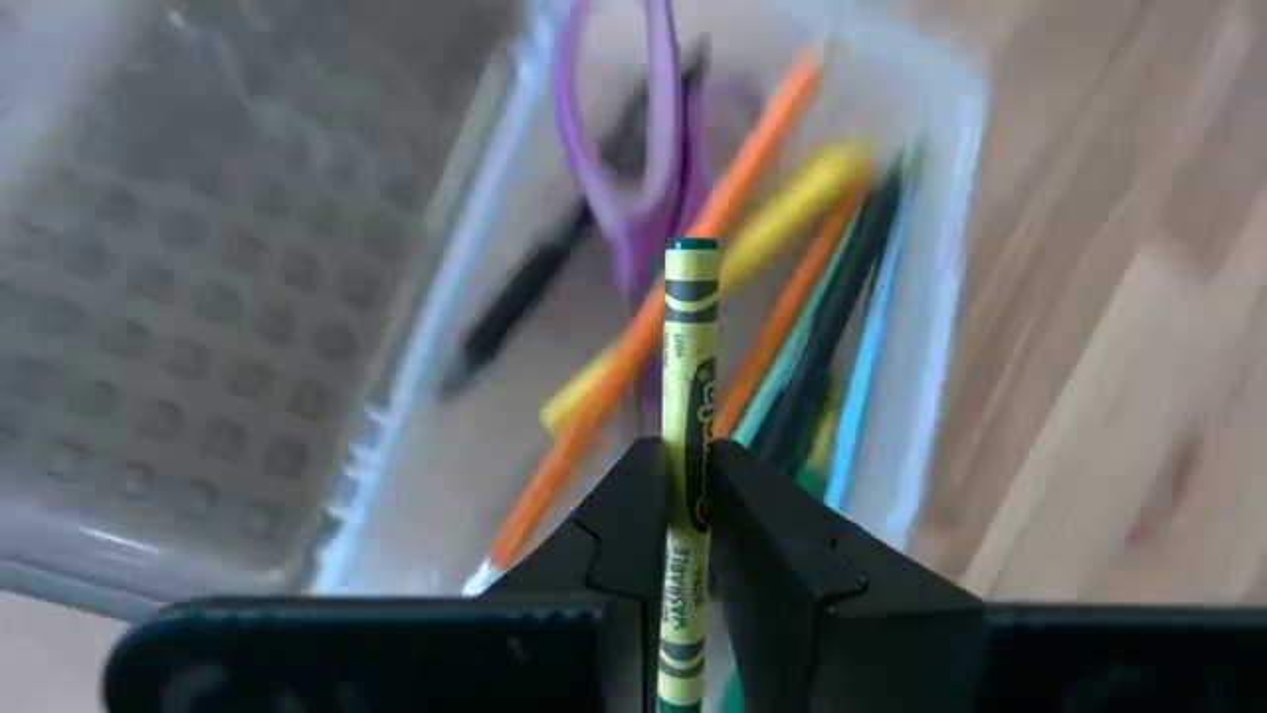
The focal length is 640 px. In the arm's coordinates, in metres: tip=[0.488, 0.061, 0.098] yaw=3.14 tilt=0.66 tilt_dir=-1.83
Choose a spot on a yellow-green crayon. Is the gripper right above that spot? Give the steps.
Yellow-green crayon: pixel (689, 428)
Spot straight below the gripper: (619, 506)
Error right in the image: about -0.005 m, after correcting for the viewing angle (in raw pixels, the point is right of the landing spot)
Error up in the image: about 0.005 m
Image right, in the arm's axes = (cos(yaw), sin(yaw)) = (cos(3.14), sin(3.14)) = (-1.000, 0.002)
Image up, in the arm's axes = (-sin(yaw), cos(yaw)) = (-0.002, -1.000)
Move = error right * image right + error up * image up = -0.005 * (-1.000, 0.002) + 0.005 * (-0.002, -1.000) = (0.005, -0.005) m
Goal = tip + move = (0.488, 0.061) + (0.005, -0.005) = (0.493, 0.056) m
Distance to move = sqrt(0.005^2 + (-0.005)^2) = 0.007 m
Lined up (within 0.02 m)? 0.007 < 0.02, so yes
